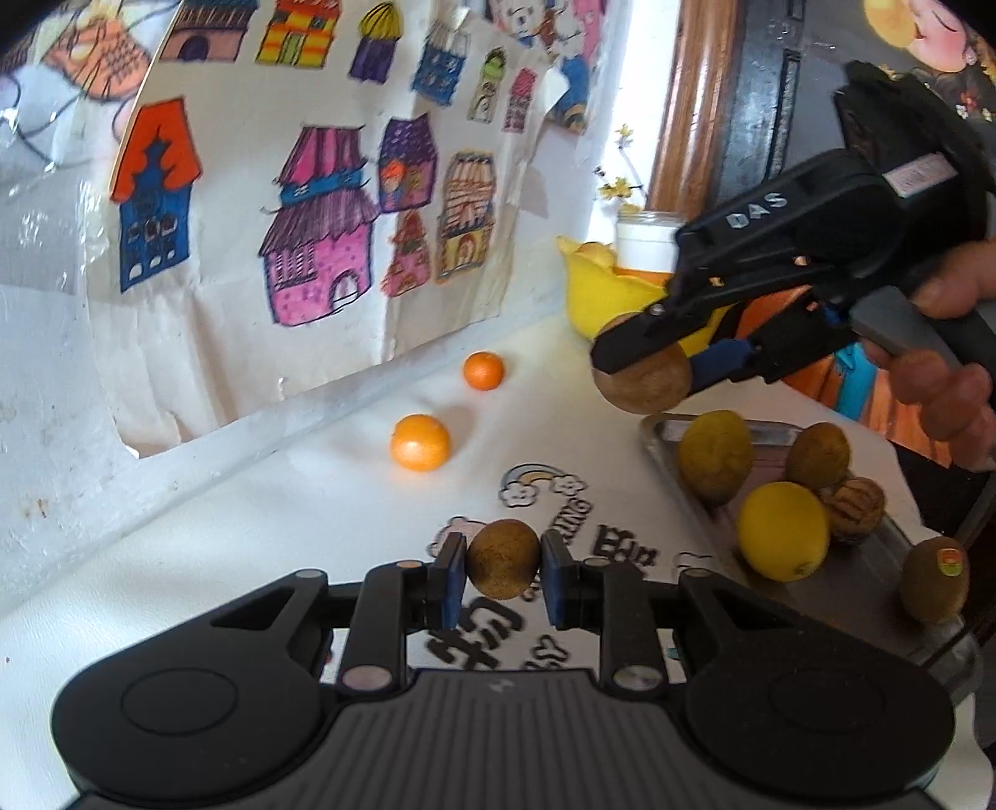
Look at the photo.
Disregarding distance from the camera, which is smaller: the yellow lemon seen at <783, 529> or the orange citrus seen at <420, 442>? Answer in JSON. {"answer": "orange citrus"}
To bring the metal tray seen at <852, 592> over to the orange citrus, does the robot need to move it down or up in the image? Answer in JSON. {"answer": "up"}
For the small brown fruit seen at <503, 555> to end up at the metal tray seen at <852, 592>, does it shift right or left? Answer in JSON. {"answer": "right"}
The yellow lemon is the target. Which way does the small brown fruit seen at <503, 555> have to move in the image to reach it, right or left? Answer in JSON. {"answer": "right"}
Moving the orange citrus toward the metal tray seen at <852, 592>: is that a move to the left or to the right in this view? Answer in JSON. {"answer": "right"}
With respect to the small brown fruit seen at <503, 555>, where is the metal tray seen at <852, 592> in depth from the camera: farther or closer? Answer in JSON. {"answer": "farther"}
Benchmarked against the orange citrus, is the small brown fruit seen at <503, 555> farther or closer from the viewer's standpoint? Answer in JSON. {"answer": "closer"}
Looking at the yellow lemon, would the small brown fruit seen at <503, 555> have to come closer to the camera or go farther from it to end up there? Answer in JSON. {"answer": "farther"}
